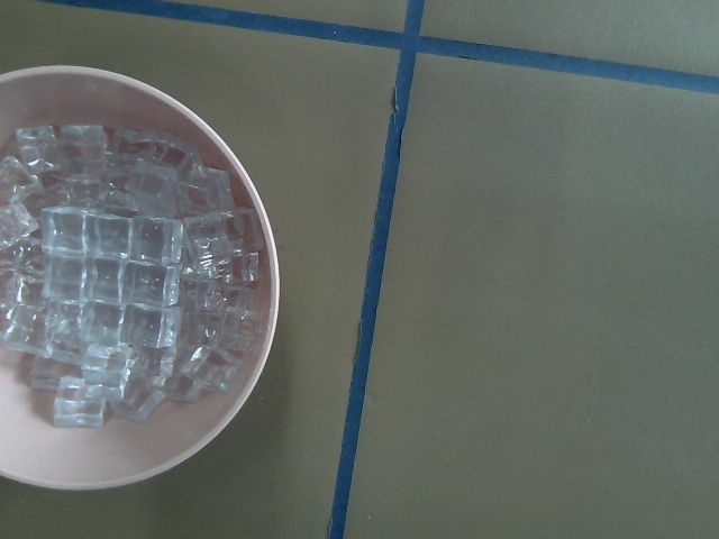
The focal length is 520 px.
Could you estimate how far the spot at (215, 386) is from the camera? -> 29.3 centimeters
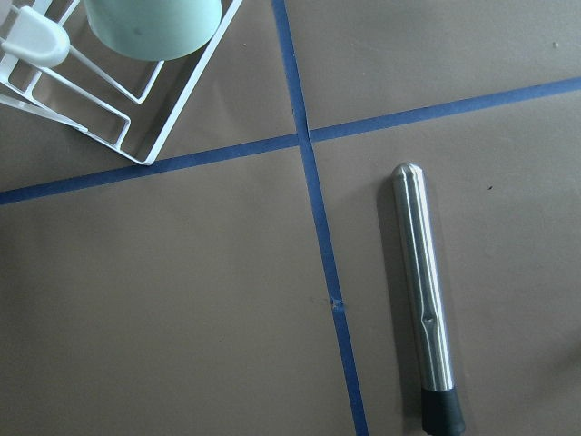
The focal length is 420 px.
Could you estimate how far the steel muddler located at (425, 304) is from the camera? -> 31.9 centimeters
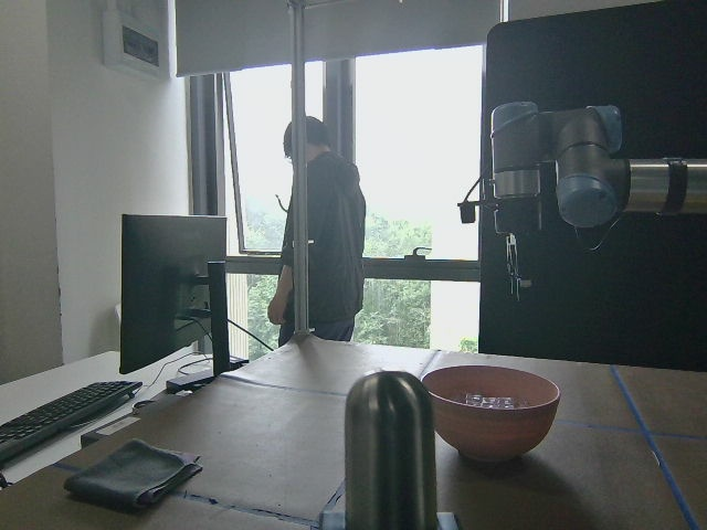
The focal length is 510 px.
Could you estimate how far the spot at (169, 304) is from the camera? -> 117.1 centimeters
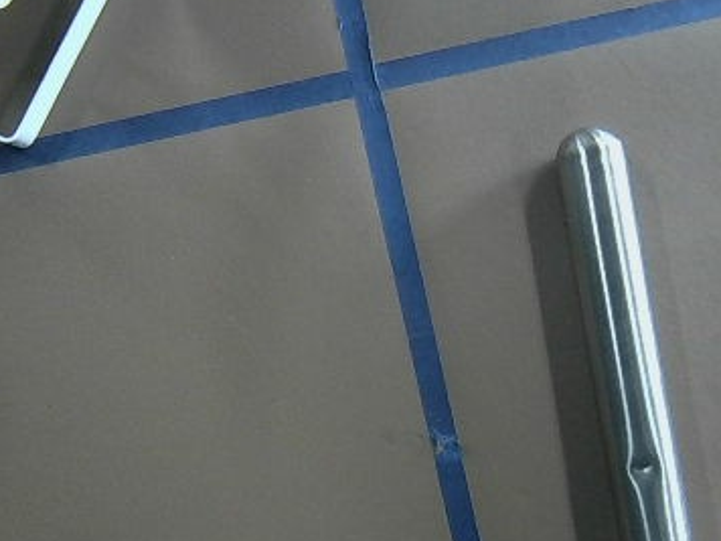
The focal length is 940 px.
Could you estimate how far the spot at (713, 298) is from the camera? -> 33.7 centimeters
